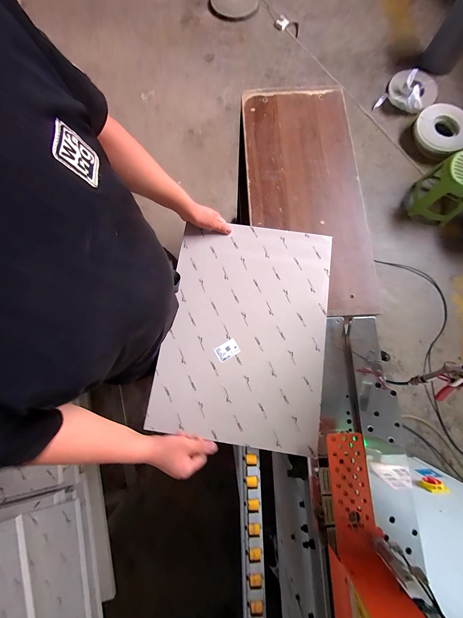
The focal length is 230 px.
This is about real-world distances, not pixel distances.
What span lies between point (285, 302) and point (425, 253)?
1.563m

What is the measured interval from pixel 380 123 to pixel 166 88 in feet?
5.757

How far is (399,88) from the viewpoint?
1.834 metres

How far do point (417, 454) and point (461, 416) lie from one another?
14.42 inches

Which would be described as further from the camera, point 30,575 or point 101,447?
point 30,575

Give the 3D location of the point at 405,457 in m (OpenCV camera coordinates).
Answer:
(0.902, 0.770, 1.213)

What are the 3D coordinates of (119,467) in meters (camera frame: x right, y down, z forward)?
(-0.657, 0.930, 1.377)

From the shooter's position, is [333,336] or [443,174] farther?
[443,174]

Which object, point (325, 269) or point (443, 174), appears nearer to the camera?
point (325, 269)

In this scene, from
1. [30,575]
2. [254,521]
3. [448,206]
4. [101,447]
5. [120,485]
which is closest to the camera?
[101,447]

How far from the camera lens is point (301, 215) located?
29.06 inches

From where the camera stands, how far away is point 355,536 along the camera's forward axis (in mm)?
496

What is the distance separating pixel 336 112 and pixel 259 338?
2.718 feet

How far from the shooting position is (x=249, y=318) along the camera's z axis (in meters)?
0.633

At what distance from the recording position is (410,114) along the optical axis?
180.8 cm

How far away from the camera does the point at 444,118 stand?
169.5 cm

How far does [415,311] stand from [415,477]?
3.298 feet

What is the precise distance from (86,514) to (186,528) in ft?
3.037

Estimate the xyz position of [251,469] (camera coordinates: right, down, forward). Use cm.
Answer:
(5.0, 40.0, 58.4)

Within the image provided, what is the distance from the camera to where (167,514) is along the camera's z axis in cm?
140.6

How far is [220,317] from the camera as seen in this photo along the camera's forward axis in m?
0.636

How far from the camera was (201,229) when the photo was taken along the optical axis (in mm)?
679

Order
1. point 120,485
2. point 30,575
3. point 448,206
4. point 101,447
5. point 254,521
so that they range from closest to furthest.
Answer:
1. point 101,447
2. point 254,521
3. point 30,575
4. point 120,485
5. point 448,206
